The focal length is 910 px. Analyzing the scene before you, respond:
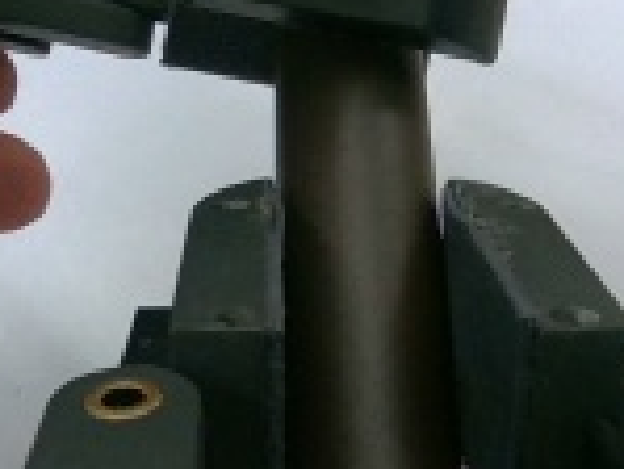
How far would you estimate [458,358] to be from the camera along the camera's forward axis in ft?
0.305

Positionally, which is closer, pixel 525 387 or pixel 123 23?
pixel 525 387

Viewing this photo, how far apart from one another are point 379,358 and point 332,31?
0.118 ft

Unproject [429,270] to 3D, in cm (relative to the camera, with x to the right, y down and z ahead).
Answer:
(1.2, 0.4, 9.6)

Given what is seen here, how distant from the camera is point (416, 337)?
91 millimetres

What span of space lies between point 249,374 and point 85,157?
243 mm

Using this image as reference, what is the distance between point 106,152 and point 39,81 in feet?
0.193

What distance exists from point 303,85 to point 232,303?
0.034m

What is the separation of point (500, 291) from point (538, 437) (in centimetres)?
1.3

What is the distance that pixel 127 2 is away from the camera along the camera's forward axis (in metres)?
0.143

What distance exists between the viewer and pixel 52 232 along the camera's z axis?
278 millimetres

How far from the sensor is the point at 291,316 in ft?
0.300

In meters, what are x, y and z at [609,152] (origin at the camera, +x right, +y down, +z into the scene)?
(0.084, -0.023, 0.261)

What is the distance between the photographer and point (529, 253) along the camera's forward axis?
0.284 ft

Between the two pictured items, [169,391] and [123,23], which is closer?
[169,391]

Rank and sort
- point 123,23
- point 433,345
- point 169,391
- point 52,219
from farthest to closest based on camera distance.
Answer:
point 52,219
point 123,23
point 433,345
point 169,391

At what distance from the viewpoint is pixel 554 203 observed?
0.251 meters

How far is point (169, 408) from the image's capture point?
0.229ft

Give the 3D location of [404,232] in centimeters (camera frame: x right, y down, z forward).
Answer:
(0.9, 0.0, 9.5)

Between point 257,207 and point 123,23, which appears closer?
point 257,207

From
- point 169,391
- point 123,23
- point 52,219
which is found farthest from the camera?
point 52,219

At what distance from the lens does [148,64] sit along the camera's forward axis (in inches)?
13.13

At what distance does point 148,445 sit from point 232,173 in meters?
0.222
